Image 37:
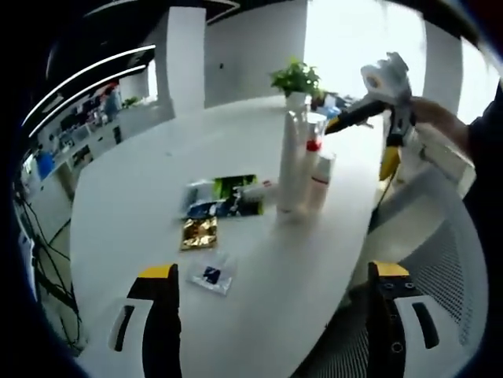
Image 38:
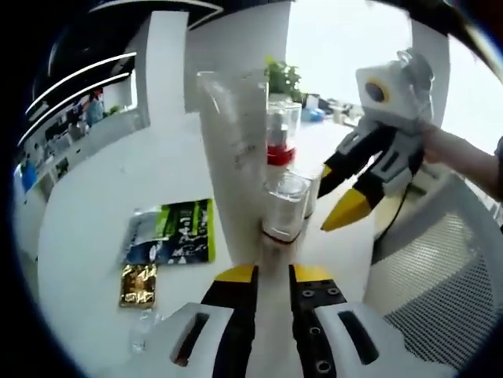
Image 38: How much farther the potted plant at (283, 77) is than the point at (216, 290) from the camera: 71.8 cm.
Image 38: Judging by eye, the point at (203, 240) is 20.6 cm from the camera.
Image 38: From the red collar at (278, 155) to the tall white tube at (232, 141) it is 5.6 cm.
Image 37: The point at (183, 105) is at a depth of 219.2 cm.
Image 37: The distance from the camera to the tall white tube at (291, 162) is 19.8 cm.
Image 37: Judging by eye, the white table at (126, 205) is 29.3 cm from the camera.
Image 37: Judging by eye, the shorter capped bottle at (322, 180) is 23.3 cm from the camera.
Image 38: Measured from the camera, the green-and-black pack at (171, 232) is 20.9 cm away.
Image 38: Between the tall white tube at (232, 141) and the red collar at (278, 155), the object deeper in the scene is the red collar.
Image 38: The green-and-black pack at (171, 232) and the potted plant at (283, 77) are 96.3 cm apart.
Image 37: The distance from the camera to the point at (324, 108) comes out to 86.3 cm.
